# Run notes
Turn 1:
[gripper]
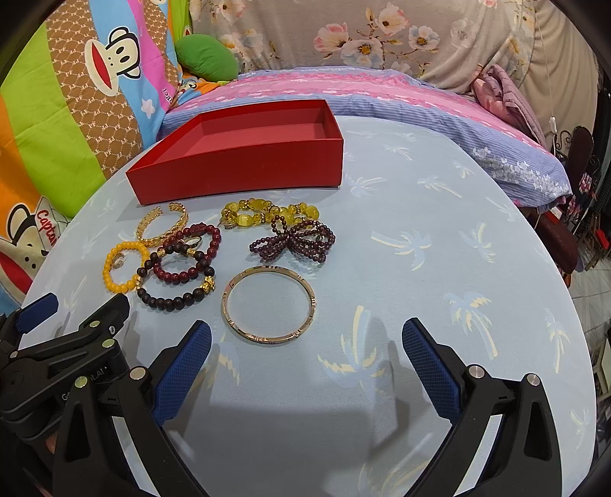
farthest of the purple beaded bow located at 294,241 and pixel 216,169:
pixel 216,169
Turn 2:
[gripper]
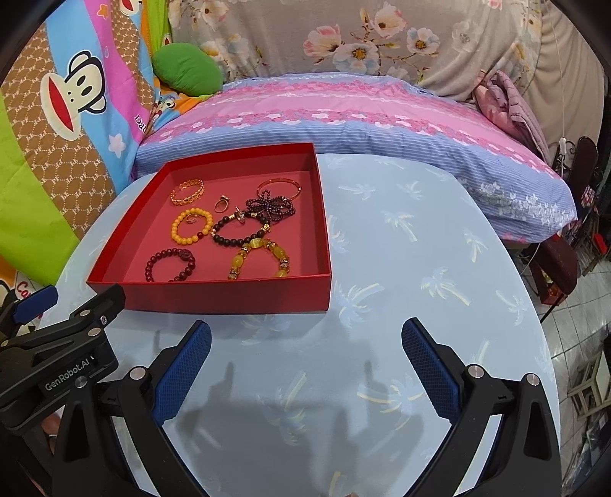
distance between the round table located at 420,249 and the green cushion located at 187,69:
38.4 in
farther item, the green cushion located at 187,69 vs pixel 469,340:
the green cushion located at 187,69
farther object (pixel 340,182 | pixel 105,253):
pixel 340,182
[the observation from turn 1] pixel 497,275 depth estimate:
5.9 in
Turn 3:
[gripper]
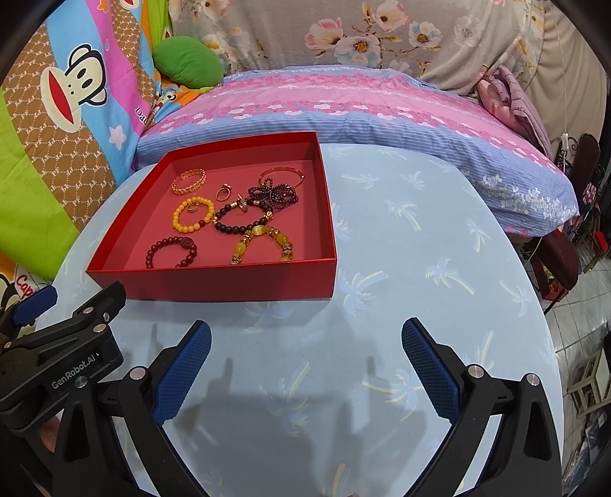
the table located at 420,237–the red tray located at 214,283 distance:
8.1 in
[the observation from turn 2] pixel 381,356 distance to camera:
6.5 in
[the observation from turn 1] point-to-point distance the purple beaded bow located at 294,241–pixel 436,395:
5.3 in
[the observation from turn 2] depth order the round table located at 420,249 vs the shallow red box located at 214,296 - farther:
the round table
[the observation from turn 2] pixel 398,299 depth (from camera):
7.8 in
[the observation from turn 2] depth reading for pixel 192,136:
16.6 in
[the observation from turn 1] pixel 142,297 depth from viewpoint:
5.7 in
